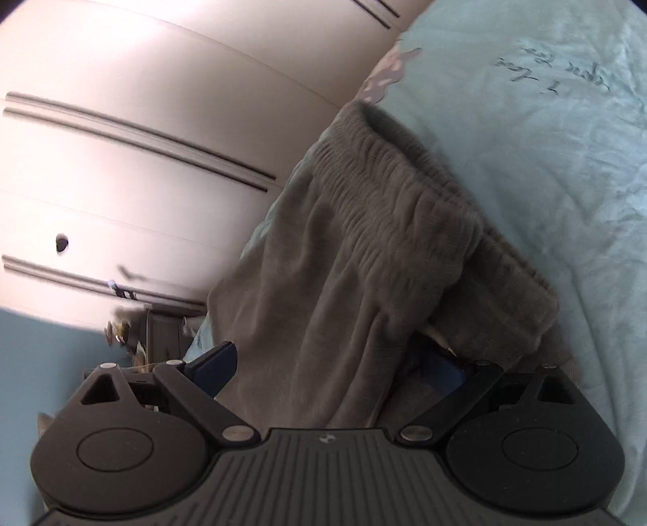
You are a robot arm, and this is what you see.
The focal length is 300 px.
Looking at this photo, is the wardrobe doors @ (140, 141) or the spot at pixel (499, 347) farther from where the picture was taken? the wardrobe doors @ (140, 141)
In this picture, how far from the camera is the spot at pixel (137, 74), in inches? roughly 27.8in
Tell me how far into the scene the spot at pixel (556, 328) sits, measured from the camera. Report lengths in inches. roughly 4.3in
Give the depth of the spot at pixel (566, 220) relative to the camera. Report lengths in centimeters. roughly 12.1cm
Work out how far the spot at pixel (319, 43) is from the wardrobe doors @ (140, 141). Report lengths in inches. roughly 27.7in
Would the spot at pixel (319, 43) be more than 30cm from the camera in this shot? yes
